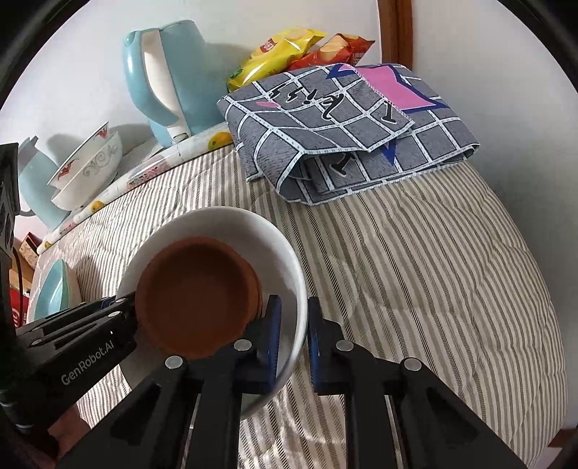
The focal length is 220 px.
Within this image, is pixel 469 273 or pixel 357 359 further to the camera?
pixel 469 273

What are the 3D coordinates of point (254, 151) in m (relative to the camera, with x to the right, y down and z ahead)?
(-0.033, -0.079, 0.173)

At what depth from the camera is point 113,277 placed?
19.4cm

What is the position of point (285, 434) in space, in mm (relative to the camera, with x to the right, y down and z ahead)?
(-5, 123, 106)

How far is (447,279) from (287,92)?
0.246 m

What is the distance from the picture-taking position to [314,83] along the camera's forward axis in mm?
206

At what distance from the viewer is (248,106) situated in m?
0.192

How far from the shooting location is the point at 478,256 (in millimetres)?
144

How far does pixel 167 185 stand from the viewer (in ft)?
0.839

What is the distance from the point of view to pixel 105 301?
0.106 meters

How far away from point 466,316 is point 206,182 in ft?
0.959

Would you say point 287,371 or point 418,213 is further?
point 418,213

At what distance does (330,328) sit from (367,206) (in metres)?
0.131

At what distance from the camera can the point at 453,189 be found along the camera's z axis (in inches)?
7.21

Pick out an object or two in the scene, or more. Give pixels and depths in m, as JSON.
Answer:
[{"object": "white bowl", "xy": [285, 253], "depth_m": 0.107}, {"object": "striped quilt", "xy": [434, 274], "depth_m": 0.145}, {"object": "brown bowl", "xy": [196, 292], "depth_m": 0.120}]

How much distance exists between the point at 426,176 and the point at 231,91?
0.997 ft

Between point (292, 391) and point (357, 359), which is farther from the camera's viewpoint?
point (292, 391)

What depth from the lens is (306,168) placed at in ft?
0.644
